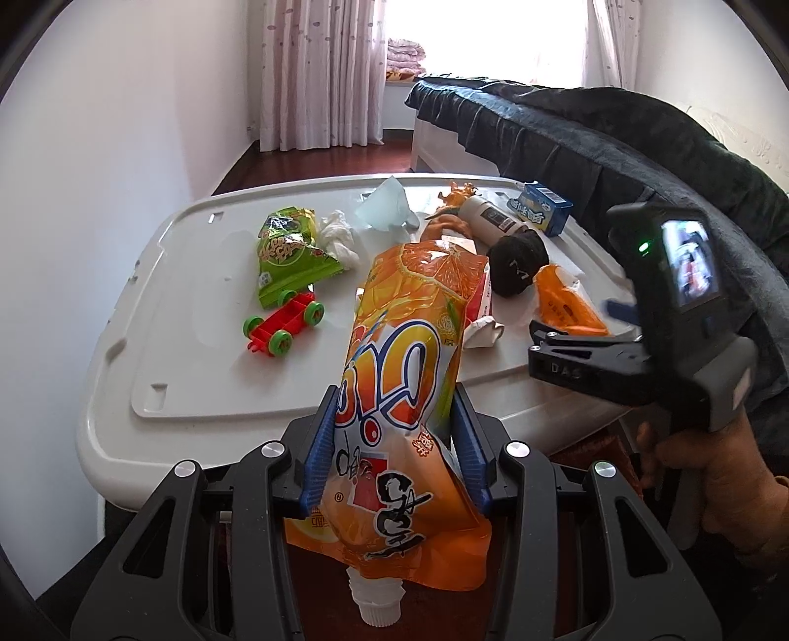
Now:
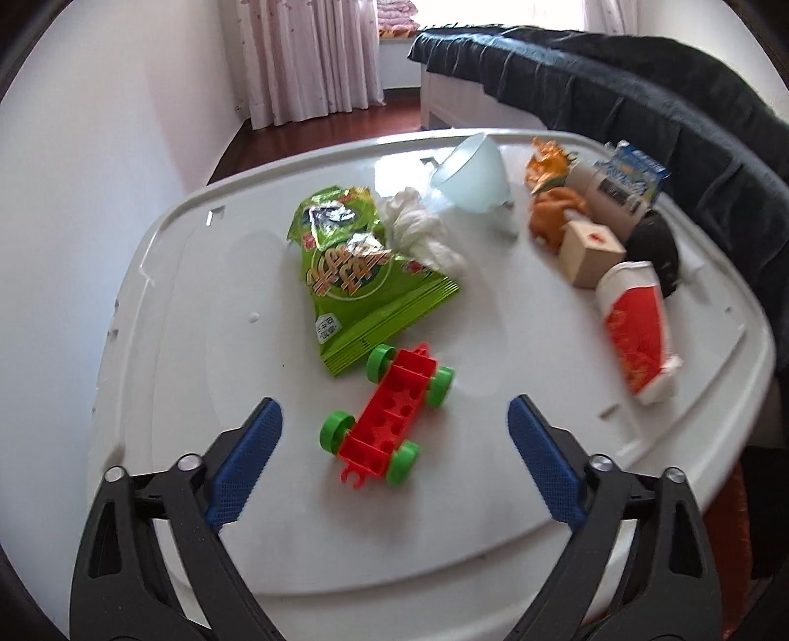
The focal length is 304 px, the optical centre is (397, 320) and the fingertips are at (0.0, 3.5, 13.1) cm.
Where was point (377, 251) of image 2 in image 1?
[299, 241]
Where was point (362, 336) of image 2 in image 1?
[282, 286]
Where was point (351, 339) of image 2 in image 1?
[276, 288]
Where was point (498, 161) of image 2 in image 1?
[396, 196]
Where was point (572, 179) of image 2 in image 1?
[463, 209]
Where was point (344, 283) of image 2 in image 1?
[277, 256]
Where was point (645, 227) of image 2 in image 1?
[505, 239]
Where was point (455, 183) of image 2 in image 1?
[365, 209]
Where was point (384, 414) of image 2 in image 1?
[281, 324]
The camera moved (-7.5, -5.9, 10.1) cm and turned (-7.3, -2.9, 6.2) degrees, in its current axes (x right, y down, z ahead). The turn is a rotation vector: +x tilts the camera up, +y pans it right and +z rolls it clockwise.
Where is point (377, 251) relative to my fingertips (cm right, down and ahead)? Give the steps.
Match in image 1: (299, 241)
Lens distortion: too large to triangulate
Depth ≈ 15.2 cm
Right of the camera = (x - centre x) · depth / focal length = (377 - 397) · 15.2 / 304 = -1.0 cm
Down from the camera = (y - centre y) · depth / focal length = (251 - 320) · 15.2 / 304 = -3.4 cm
From the fingertips = (right, down, depth) - fingertips = (-1.0, -3.4, 15.2) - (0.0, 3.5, 13.1) = (-1.0, -6.9, 2.1) cm
Between the fingers? no
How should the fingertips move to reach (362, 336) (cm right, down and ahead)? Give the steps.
Match in image 1: (282, 286)
Lens distortion: small
Corrected for the turn = (282, 286) rotated by (7.3, 2.9, -6.2) degrees = (292, 259)
Shift in y = 259 - 336 = -77 px
Pixels from centre = 259 - 320 = -61 px
Depth = (focal length · move down - pixels from centre · move ahead) / shift = (304 · (-5.9) - (-61) · 10.1) / (-77) = (-1793.6 - (-616.1)) / (-77) = -1177.5 / (-77) = 15.3 cm
Right of the camera = (x - centre x) · depth / focal length = (362 - 397) · 15.3 / 304 = -1.8 cm
Down from the camera = (y - centre y) · depth / focal length = (336 - 320) · 15.3 / 304 = 0.8 cm
From the fingertips = (right, down, depth) - fingertips = (-1.8, 0.8, 15.3) - (0.0, 3.5, 13.1) = (-1.8, -2.7, 2.2) cm
Between the fingers? no
